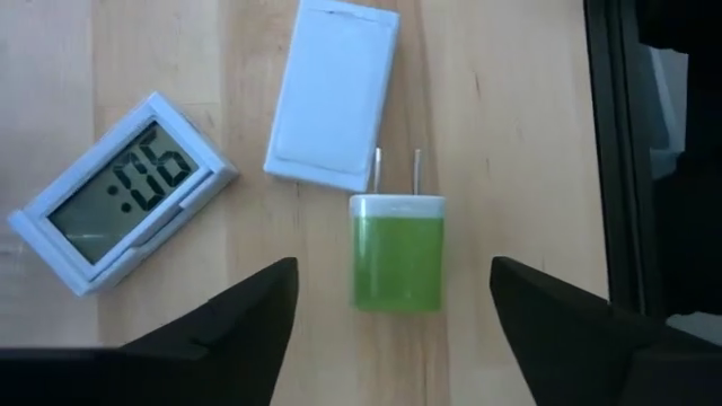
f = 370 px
To point right at the small digital clock, the image-frame shift for the gripper is up.
To point right at the white box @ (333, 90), the image-frame shift for the gripper is up.
The lateral shift required before the jaws line up with the white box is 0.020m left.
To aim the arm at the green plug adapter, jog it 0.001m left and 0.009m up.
Seen from the wrist camera, the small digital clock is offset from the fingertips by 0.089m left.
Along the gripper's pointing direction, the small digital clock lies ahead of the fingertips by 0.014m.
